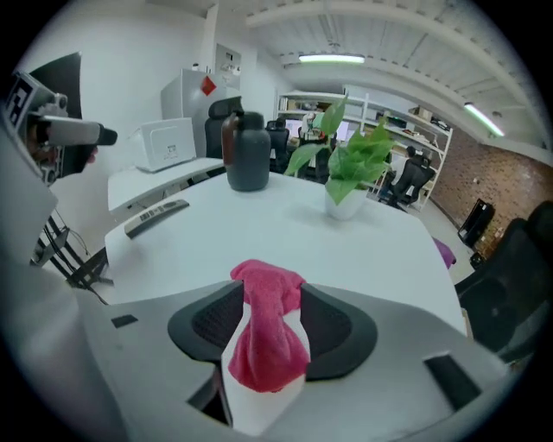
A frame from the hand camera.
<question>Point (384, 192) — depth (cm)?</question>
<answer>Estimated at 204.4 cm.</answer>
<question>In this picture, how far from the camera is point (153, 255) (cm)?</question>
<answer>Approximately 18.4 cm.</answer>
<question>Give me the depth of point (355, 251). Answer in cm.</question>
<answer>22.1 cm, roughly.</answer>
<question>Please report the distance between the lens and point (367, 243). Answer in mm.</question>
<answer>Its depth is about 238 mm.</answer>
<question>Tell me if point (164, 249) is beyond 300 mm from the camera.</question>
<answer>No</answer>
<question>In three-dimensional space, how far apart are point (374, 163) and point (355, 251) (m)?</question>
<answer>My estimate is 0.172 m.</answer>
